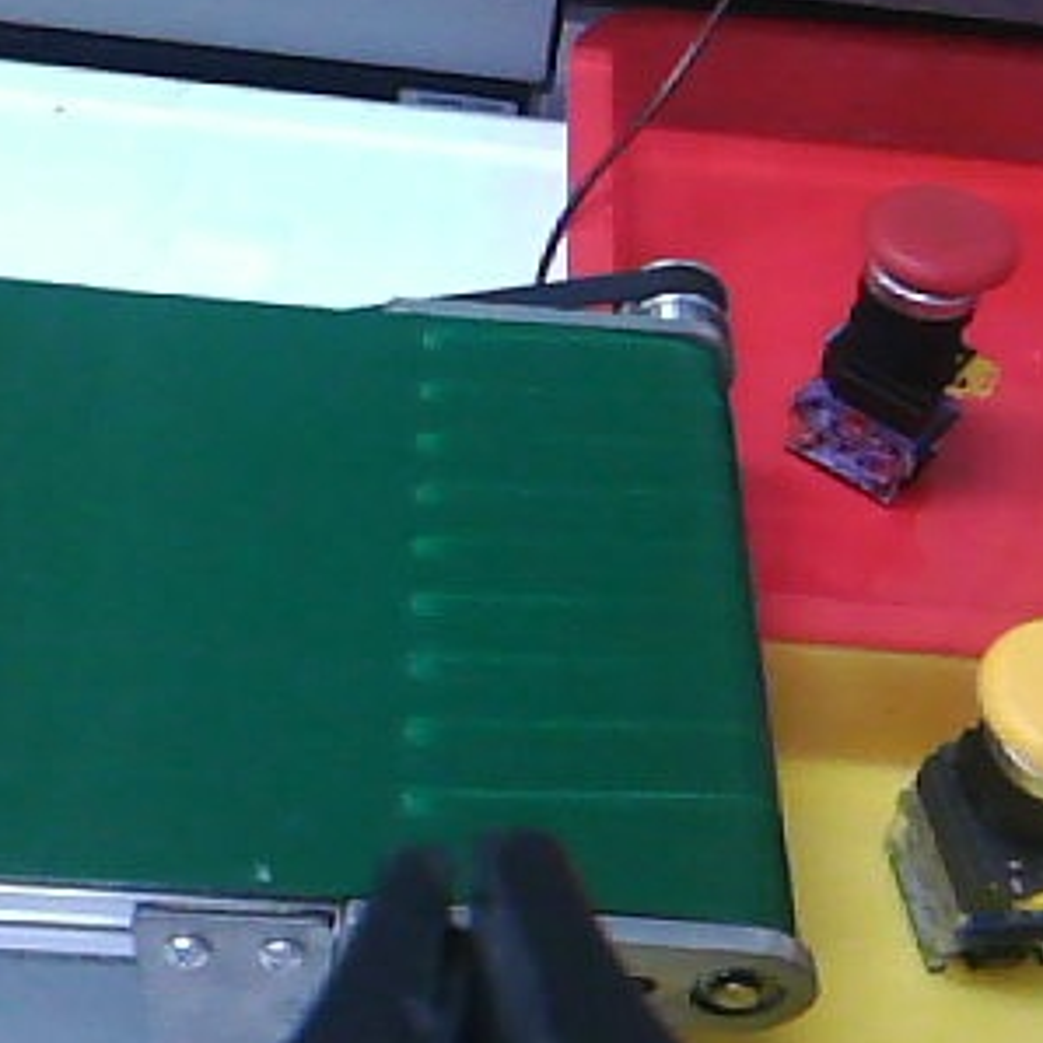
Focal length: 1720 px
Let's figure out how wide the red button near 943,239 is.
roughly 0.034m
